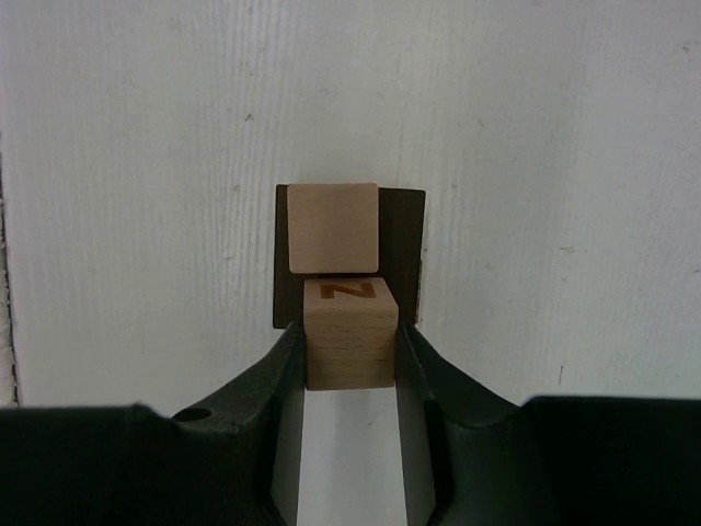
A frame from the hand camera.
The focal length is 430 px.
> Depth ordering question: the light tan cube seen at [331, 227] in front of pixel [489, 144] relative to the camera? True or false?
True
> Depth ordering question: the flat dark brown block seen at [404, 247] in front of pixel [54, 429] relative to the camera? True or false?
False
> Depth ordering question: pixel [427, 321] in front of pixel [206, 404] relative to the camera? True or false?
False
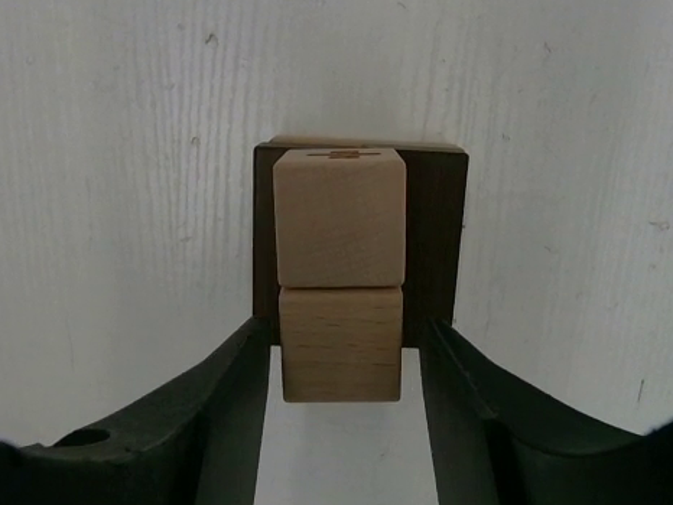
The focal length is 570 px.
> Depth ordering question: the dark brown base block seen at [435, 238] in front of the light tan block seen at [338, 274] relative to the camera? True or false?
False
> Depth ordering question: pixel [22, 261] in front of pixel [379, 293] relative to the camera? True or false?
False
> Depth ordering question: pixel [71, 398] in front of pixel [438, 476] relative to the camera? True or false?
False
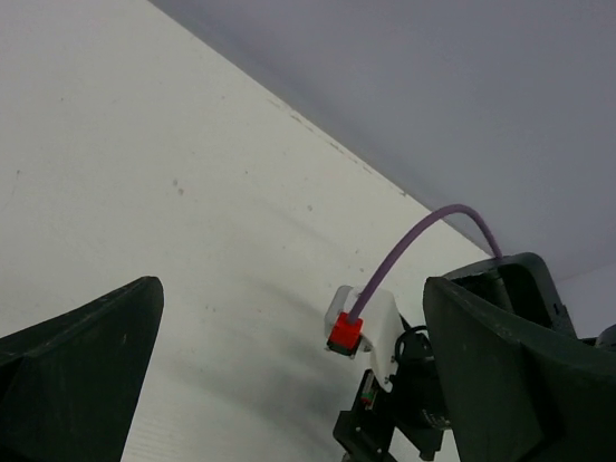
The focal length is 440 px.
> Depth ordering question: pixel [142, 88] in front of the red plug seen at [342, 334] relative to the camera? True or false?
False
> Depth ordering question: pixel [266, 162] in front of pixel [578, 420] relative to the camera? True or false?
False
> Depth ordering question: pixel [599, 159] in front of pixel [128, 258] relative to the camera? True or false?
False
